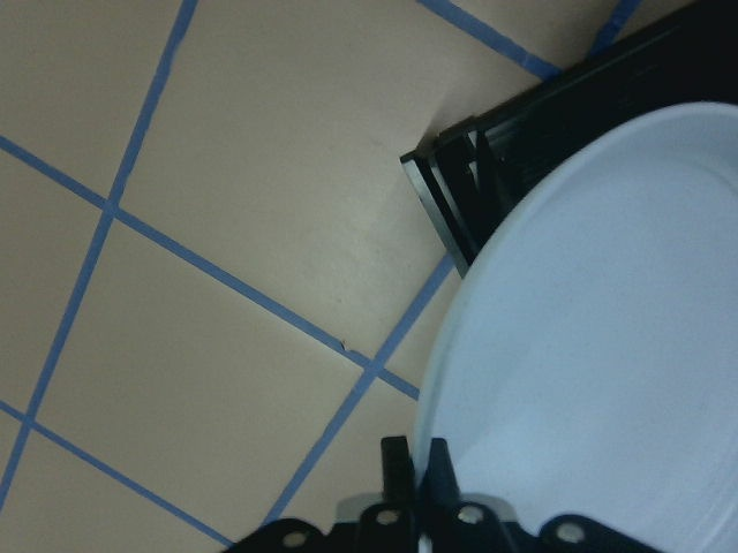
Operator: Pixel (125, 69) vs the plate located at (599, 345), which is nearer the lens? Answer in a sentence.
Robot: That would be the plate located at (599, 345).
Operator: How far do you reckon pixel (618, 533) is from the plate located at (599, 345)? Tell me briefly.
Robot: ~87 millimeters
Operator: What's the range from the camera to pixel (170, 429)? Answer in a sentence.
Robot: The depth is 450 millimeters.
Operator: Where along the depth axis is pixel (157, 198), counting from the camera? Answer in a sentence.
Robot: That's 385 millimeters.
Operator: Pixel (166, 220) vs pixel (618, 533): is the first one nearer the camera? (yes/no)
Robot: No
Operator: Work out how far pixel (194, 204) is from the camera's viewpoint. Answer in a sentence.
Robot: I'd say 382 millimeters.
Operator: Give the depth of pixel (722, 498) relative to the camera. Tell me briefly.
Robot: About 207 millimeters from the camera.
